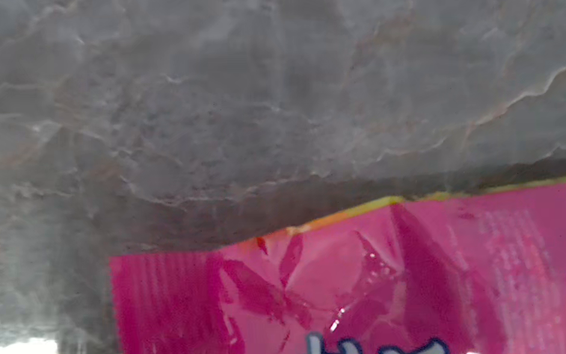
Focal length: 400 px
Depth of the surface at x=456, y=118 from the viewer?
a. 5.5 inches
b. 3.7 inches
a.

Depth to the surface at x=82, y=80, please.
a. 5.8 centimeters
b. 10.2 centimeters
b.

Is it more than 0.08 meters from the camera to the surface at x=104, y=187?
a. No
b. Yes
b.

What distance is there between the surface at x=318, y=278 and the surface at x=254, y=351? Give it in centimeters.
2.5 centimeters

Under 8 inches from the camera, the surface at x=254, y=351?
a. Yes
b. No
a.

